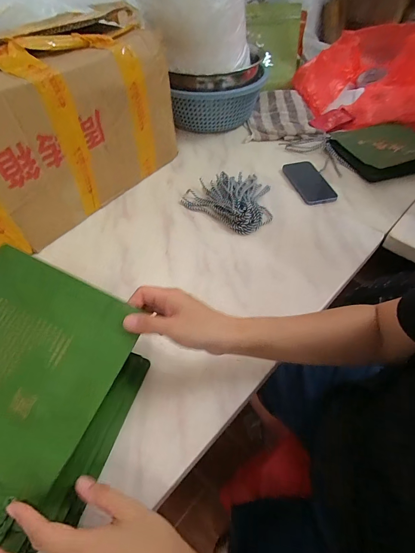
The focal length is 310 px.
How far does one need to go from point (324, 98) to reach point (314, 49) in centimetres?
39.3

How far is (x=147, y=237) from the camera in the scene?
0.578 metres

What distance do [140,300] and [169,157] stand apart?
1.609ft

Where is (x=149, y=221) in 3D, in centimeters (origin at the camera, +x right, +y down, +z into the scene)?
(-11.3, -10.8, 60.5)

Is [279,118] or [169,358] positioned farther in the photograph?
[279,118]

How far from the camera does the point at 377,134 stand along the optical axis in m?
0.757

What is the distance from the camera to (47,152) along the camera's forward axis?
1.600 ft

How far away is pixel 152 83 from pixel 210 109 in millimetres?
202

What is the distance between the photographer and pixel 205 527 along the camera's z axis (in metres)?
0.881

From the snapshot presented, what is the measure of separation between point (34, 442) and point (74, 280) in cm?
16.3

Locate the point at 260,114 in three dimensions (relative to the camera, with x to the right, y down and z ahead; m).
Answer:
(0.152, -0.458, 0.859)

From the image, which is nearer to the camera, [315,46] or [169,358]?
[169,358]

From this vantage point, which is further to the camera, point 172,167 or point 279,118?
point 279,118

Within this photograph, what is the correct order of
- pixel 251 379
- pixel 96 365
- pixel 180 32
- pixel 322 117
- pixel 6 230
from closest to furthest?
1. pixel 96 365
2. pixel 251 379
3. pixel 6 230
4. pixel 180 32
5. pixel 322 117

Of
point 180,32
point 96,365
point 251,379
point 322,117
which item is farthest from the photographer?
point 322,117

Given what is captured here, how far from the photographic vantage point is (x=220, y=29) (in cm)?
65.8

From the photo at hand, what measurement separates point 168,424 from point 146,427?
0.026 meters

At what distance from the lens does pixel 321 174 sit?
0.681 meters

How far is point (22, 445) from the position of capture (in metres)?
0.308

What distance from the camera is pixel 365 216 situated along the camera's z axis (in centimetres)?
59.8

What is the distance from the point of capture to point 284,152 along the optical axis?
0.761 m

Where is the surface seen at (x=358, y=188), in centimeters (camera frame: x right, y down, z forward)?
(32.5, -18.8, 64.6)

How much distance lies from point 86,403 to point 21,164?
367mm
